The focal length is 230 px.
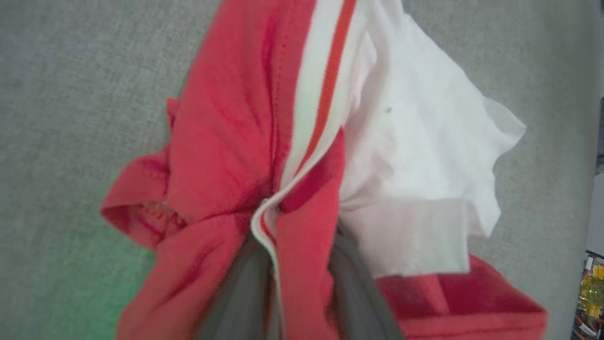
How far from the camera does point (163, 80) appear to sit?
0.081 metres

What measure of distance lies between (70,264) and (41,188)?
0.027 metres

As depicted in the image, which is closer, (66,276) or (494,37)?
(66,276)

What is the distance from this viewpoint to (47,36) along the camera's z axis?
0.078 metres

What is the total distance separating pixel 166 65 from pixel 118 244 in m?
0.064

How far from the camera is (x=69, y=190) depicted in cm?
7.4

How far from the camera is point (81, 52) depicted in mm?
79

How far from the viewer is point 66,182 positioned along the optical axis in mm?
74

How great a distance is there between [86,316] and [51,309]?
11 millimetres

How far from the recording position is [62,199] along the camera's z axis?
74 millimetres

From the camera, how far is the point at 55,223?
73mm

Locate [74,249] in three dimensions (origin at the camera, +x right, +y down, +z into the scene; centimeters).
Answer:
(-7.5, 2.8, 7.3)

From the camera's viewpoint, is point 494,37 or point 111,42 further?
point 494,37

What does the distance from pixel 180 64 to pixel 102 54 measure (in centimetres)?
2.8

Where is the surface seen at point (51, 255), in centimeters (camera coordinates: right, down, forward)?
(-8.2, 3.1, 7.2)

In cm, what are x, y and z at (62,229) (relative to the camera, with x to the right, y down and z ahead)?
(-7.9, 2.2, 7.3)

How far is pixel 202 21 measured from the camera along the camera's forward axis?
8.5cm

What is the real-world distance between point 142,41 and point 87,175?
0.051 m

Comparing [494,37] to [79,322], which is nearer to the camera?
[79,322]

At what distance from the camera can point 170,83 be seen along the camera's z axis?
0.081 metres
